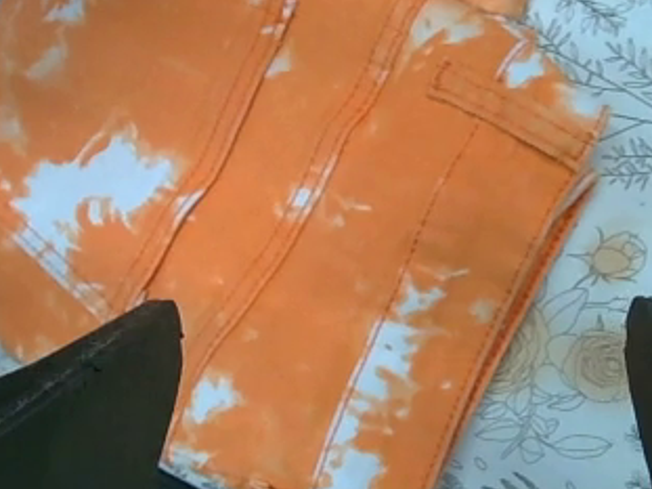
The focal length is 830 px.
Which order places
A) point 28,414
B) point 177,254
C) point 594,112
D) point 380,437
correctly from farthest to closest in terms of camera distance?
point 177,254 > point 380,437 > point 594,112 > point 28,414

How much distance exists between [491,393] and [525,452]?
25mm

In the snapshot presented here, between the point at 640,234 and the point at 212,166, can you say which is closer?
the point at 640,234

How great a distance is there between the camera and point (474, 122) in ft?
0.900

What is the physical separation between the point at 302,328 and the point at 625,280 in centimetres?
11.7

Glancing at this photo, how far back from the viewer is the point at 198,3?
13.06 inches

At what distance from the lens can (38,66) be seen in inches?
14.48

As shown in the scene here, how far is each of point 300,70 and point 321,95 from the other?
0.014m

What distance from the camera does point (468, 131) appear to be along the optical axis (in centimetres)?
27.5

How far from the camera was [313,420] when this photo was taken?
29.1cm

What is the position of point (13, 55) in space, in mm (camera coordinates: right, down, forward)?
(-137, -83, 374)

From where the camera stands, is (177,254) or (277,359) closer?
(277,359)

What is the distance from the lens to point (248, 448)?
11.79 inches

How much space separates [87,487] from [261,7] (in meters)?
0.240

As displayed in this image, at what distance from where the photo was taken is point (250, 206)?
31.6 cm

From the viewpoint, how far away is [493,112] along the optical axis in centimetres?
27.0

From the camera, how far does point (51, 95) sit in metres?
0.365

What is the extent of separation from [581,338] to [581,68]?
3.92 inches

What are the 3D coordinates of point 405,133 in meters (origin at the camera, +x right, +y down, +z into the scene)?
(0.028, -0.039, 0.286)

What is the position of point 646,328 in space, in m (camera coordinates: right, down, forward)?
(0.053, 0.014, 0.133)

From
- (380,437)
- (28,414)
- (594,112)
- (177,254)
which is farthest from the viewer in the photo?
(177,254)

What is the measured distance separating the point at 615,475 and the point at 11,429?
0.247 metres

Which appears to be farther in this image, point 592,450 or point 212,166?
point 212,166
